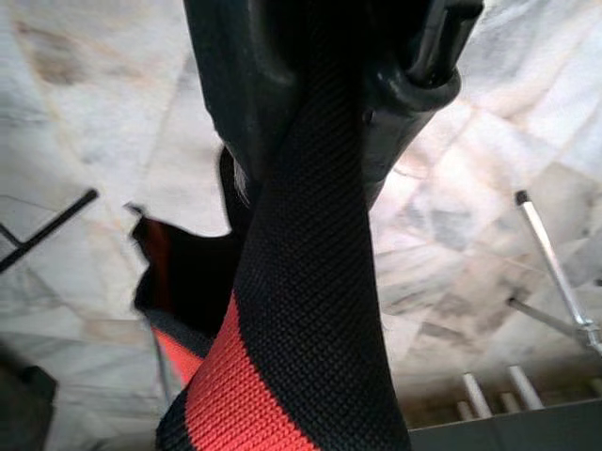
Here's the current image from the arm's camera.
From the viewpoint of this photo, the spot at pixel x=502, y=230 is 106.0 cm away.
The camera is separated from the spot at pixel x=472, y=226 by 104.0 cm.
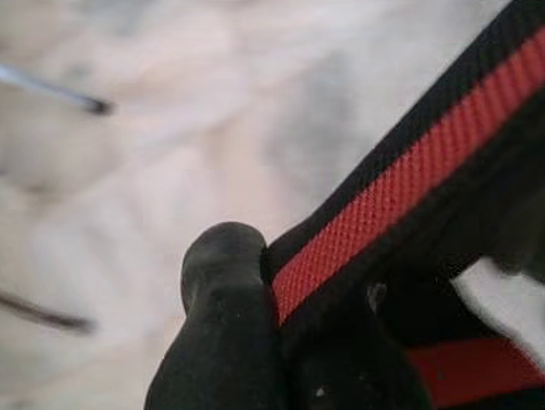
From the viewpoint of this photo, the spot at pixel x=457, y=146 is 8.5 cm away.
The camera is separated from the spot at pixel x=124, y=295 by 85.8 cm.
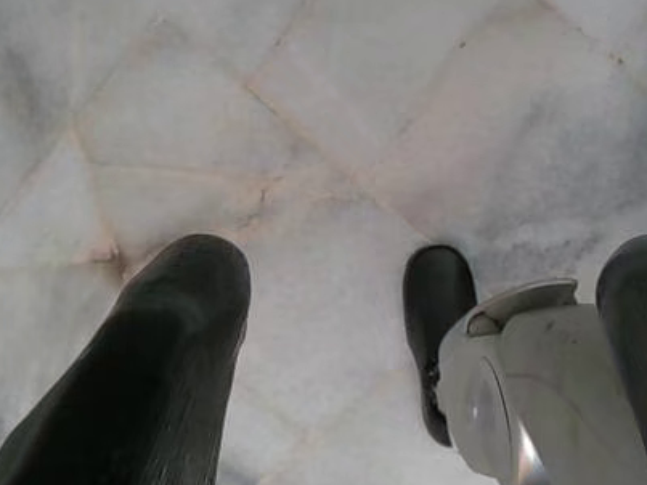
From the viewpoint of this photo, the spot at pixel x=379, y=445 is 63.1 cm away.
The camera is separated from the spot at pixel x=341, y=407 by 63.6 cm.
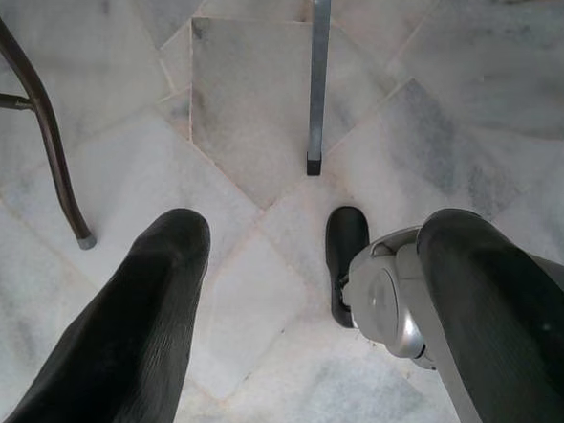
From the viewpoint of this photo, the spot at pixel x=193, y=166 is 62.5 cm away.
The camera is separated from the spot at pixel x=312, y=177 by 62.2 cm.
